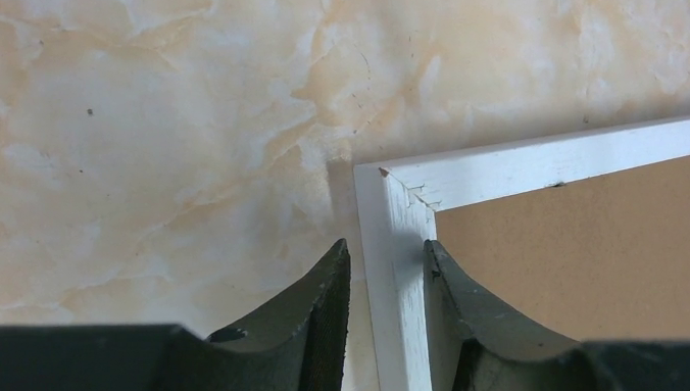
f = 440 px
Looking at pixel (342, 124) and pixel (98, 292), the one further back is pixel (342, 124).
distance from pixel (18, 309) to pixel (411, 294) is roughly 115 mm
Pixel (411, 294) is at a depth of 150 mm.
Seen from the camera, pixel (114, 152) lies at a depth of 135 mm.
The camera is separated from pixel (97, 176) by 134 mm.
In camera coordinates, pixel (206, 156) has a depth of 144 mm.
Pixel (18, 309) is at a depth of 131 mm.
